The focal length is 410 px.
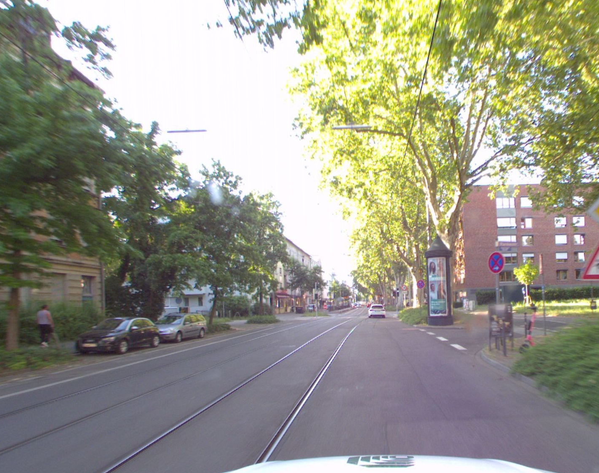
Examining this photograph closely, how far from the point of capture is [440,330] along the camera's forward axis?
19.1 m

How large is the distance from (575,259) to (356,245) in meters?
45.3

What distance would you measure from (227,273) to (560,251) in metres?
59.5

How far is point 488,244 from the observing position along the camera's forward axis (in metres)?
65.1

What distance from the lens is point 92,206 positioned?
55.6 feet

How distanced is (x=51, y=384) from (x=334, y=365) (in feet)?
20.7

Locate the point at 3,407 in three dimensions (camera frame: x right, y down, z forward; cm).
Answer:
(-480, 286, 745)

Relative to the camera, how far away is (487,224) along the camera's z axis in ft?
215

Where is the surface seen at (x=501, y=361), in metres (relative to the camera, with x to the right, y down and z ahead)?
(4.50, 2.69, 8.16)

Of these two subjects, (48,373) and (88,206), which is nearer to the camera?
(48,373)

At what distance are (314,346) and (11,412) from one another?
9151mm

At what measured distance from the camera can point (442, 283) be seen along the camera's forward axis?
22681 millimetres

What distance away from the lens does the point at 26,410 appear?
22.8ft

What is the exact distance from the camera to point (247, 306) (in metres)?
52.1

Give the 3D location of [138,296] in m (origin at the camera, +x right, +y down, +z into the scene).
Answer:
(-11.47, 4.54, 32.44)

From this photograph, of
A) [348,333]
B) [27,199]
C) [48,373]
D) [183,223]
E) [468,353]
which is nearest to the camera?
[468,353]

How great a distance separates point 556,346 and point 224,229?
2551 cm

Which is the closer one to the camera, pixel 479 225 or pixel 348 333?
pixel 348 333

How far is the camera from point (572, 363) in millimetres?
5149

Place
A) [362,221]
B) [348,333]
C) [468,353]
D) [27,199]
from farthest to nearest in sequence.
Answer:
1. [362,221]
2. [348,333]
3. [27,199]
4. [468,353]

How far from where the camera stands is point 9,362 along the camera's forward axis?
13.1 meters

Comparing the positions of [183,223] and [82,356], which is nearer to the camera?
[82,356]

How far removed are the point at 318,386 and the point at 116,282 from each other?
2754cm
